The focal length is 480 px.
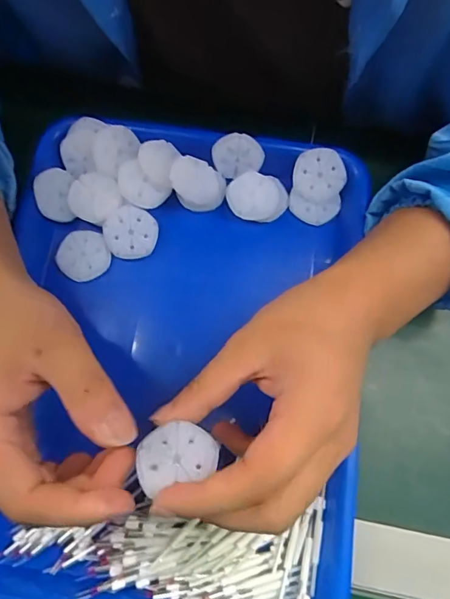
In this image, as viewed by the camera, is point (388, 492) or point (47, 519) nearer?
point (47, 519)

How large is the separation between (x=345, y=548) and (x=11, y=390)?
0.211m

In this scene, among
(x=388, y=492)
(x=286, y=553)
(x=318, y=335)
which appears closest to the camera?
(x=318, y=335)

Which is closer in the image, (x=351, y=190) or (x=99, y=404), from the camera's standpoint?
(x=99, y=404)

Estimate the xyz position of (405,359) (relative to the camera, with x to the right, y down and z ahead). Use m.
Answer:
(0.135, 0.045, 0.358)

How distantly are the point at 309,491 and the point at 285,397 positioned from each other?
0.150ft

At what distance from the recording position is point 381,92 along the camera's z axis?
1.085 feet

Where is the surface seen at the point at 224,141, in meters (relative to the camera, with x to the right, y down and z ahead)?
(0.000, -0.116, 0.351)

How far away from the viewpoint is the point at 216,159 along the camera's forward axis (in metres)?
0.359

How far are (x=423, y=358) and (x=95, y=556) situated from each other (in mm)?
260

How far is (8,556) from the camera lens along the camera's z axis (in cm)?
29.6

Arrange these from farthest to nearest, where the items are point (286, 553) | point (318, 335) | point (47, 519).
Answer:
point (286, 553) > point (318, 335) > point (47, 519)

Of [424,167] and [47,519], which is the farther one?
[424,167]

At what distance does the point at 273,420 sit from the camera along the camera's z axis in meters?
0.215

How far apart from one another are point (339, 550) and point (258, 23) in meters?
0.334

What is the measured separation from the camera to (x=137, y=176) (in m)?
0.350

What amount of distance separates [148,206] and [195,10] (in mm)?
131

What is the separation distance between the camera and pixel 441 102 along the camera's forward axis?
0.323m

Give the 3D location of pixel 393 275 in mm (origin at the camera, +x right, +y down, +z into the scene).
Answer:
(97, -14, 275)

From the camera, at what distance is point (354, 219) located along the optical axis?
13.74 inches

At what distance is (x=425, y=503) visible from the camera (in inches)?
12.68

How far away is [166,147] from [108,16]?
0.308 ft

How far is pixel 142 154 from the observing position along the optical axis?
0.349m
